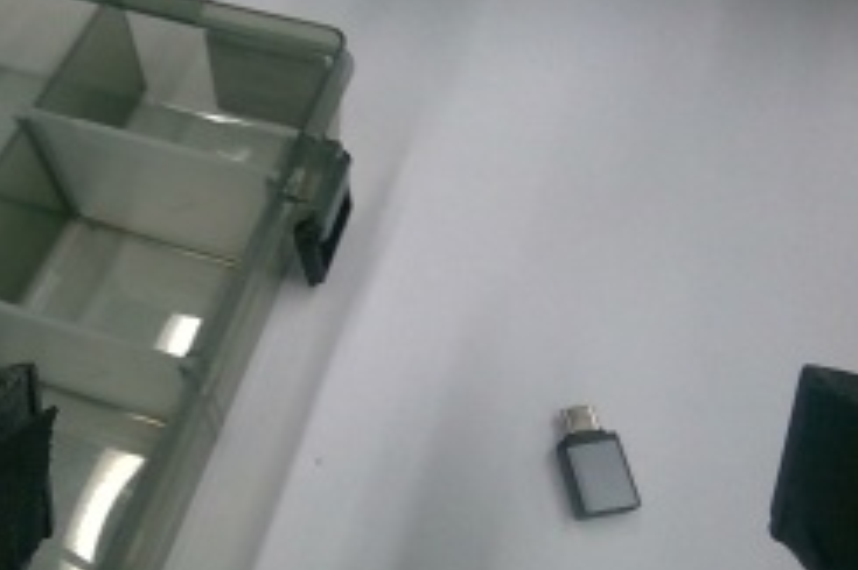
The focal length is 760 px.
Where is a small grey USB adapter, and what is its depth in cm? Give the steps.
Pixel: (593, 459)
Edge pixels: (580, 408), (608, 513)
Apparent size = sqrt((608 - 580)**2 + (513 - 408)**2) = 109 px
Real size ~ 2.5 cm
Distance from the camera = focal length * real size / apparent size = 760 * 2.5 / 109 = 17.4 cm
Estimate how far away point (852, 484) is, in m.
0.077
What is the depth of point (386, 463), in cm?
17.9
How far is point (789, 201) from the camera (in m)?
0.216
